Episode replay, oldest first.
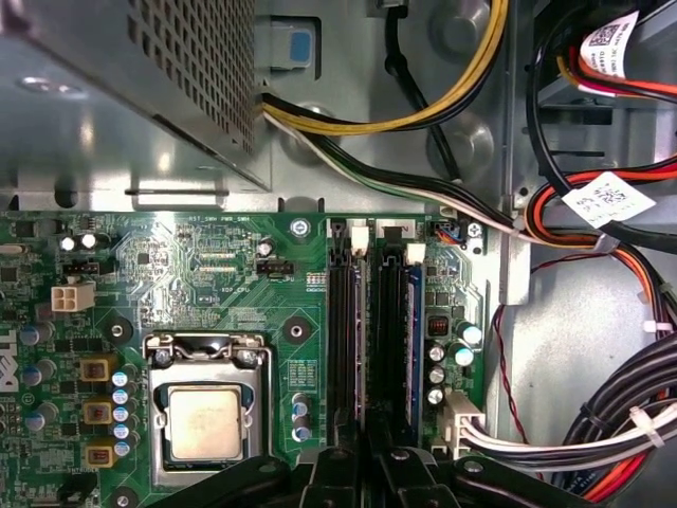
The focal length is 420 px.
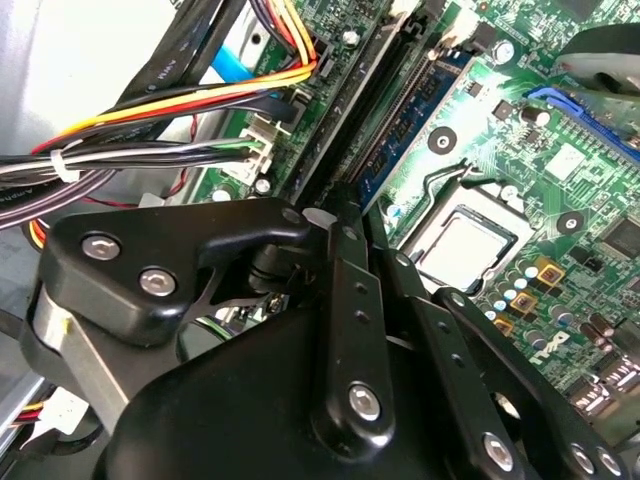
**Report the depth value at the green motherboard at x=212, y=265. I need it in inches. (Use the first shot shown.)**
6.9

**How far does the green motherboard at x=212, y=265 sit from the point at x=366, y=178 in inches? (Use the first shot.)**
2.9

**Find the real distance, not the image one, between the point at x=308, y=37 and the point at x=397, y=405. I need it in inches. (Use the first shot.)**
6.2

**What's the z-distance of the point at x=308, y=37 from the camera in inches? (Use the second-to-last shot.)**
7.1

